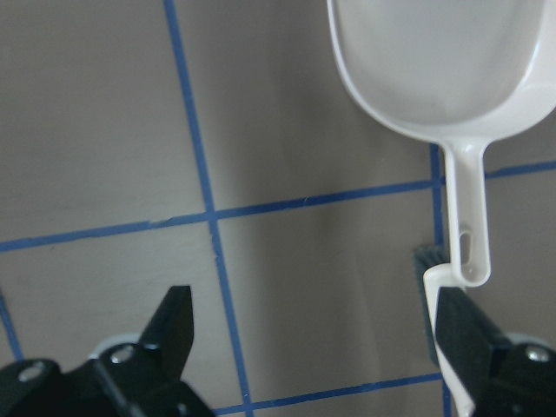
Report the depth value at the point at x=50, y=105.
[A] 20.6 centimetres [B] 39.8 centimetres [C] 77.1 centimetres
[B] 39.8 centimetres
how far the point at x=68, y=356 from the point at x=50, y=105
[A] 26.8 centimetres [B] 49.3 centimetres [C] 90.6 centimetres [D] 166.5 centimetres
[A] 26.8 centimetres
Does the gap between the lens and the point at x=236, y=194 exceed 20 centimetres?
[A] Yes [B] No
[A] Yes
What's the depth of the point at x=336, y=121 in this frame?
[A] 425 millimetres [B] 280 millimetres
[A] 425 millimetres
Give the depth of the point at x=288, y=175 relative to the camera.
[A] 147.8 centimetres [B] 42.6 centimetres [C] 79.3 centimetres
[B] 42.6 centimetres
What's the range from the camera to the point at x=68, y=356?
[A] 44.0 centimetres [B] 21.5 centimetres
[A] 44.0 centimetres
